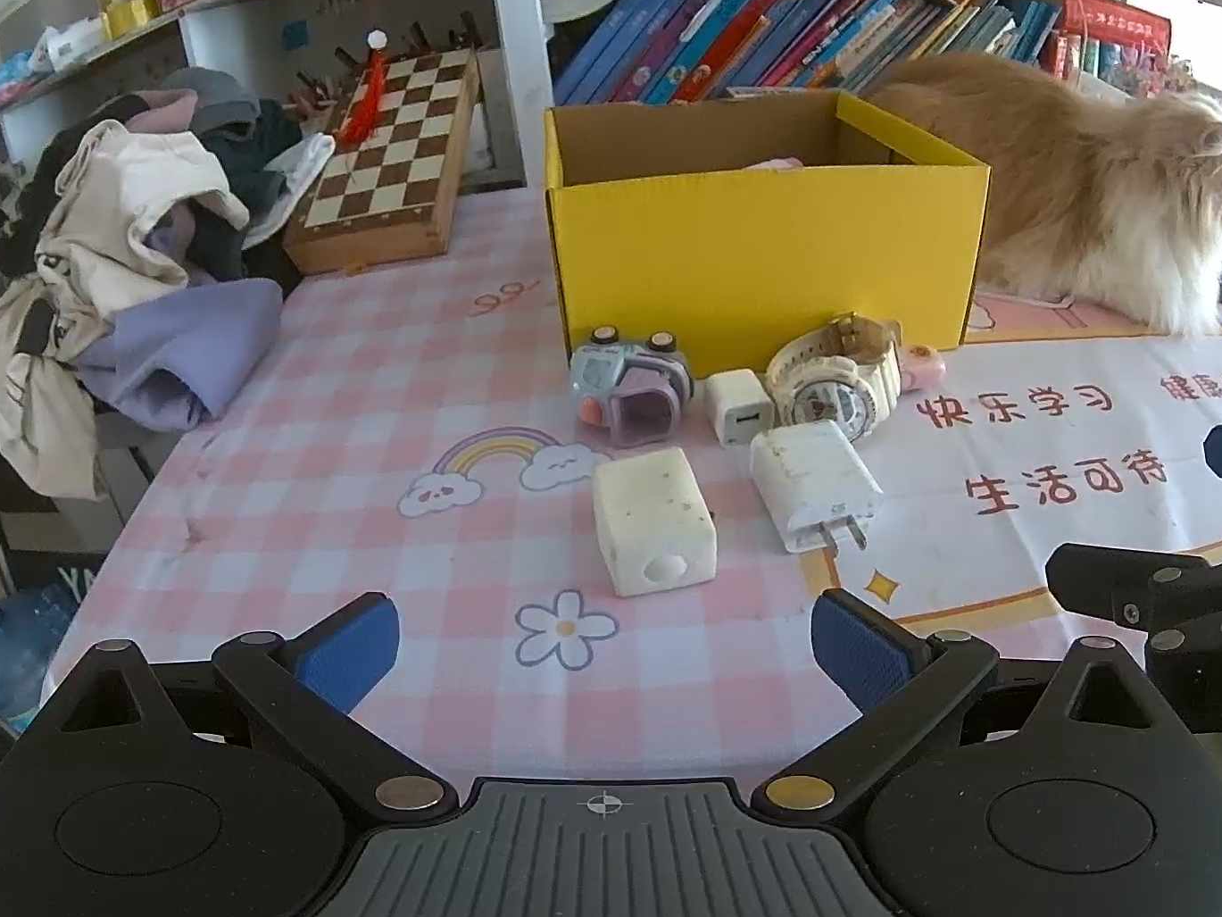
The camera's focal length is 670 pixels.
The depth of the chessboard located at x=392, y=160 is 545 mm.
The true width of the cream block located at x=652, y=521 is 43 mm.
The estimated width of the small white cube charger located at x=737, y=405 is 31 mm.
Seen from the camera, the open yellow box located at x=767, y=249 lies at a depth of 317 mm.
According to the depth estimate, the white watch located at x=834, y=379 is 285 mm from the camera.
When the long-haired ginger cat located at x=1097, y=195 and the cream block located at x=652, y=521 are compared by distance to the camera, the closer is the cream block.
